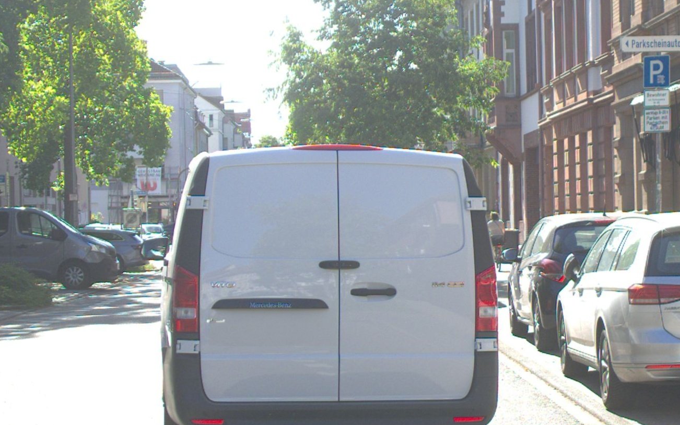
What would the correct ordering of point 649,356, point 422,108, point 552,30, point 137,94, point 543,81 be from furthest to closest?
point 137,94 > point 543,81 > point 552,30 > point 422,108 > point 649,356

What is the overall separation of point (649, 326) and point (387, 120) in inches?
1249

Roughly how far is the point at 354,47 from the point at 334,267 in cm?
3505

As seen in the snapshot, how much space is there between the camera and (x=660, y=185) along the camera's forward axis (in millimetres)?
35622

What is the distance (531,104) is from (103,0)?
1586cm

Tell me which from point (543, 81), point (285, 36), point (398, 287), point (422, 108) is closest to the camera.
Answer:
point (398, 287)

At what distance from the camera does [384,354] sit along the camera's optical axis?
31.1 feet

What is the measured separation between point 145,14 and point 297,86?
6799 millimetres

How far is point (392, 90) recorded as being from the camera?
151ft

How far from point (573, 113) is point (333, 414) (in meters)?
37.8

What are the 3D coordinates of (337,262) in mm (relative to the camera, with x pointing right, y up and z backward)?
(-15, -262, -9505)

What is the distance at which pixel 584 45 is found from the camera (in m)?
45.5

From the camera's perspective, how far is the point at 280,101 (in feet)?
149

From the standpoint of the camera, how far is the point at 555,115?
169 feet

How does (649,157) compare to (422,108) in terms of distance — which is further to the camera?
(422,108)

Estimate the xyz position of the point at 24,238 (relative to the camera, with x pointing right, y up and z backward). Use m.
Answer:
(-7.40, -0.61, -42.14)

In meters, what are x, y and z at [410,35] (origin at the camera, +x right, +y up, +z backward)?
(1.76, 4.38, -44.68)

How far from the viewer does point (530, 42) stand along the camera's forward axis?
56389mm

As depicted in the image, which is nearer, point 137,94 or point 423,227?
point 423,227

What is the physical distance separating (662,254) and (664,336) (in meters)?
0.65

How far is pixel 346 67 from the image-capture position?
146ft

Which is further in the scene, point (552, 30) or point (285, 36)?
point (552, 30)

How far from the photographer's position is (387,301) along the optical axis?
9464 millimetres
